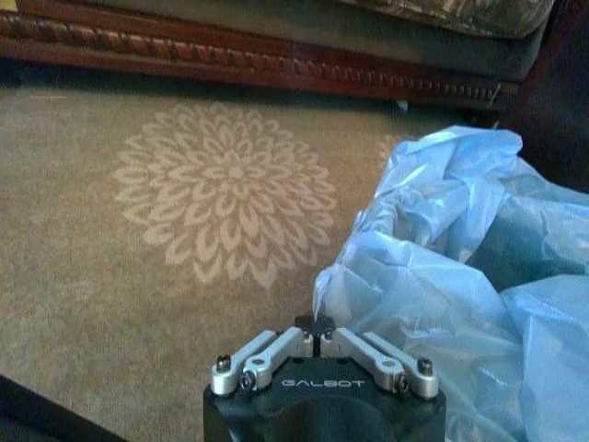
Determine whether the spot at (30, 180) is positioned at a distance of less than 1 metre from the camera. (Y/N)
Y
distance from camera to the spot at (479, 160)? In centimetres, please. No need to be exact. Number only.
27
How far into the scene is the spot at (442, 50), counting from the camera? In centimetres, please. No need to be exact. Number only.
88
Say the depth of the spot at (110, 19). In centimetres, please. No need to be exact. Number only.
54
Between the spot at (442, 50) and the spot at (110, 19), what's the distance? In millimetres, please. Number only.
843
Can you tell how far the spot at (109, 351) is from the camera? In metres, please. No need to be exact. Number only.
0.36
